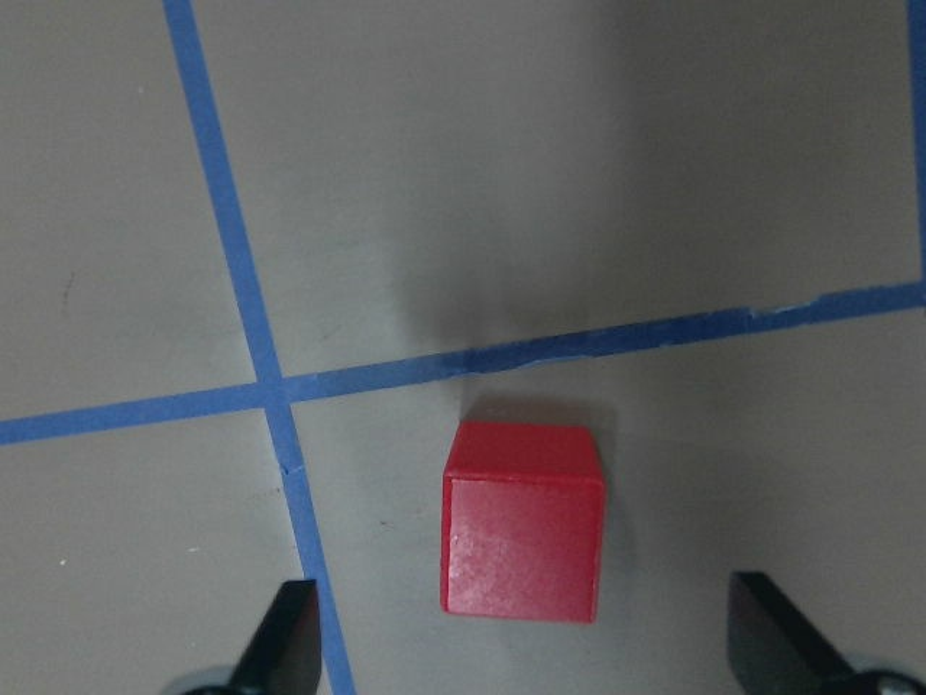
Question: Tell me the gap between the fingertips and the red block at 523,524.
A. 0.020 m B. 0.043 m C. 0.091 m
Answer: B

